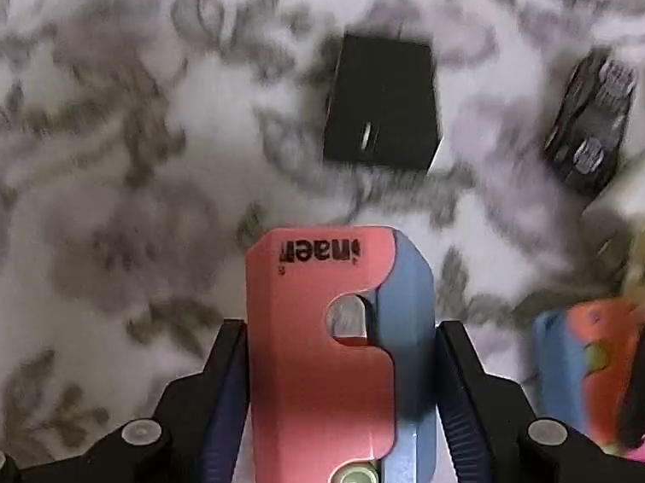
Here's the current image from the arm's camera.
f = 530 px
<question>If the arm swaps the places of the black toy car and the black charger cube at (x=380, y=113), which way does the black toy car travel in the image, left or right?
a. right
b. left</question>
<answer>b.</answer>
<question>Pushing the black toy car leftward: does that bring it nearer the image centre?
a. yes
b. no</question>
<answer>a.</answer>
